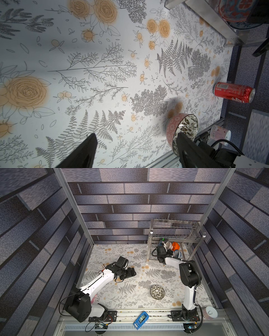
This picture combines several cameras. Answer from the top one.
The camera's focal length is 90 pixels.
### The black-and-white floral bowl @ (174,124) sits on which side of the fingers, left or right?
I'd say right.

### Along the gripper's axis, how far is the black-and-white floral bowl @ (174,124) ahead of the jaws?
Something like 0.117m.

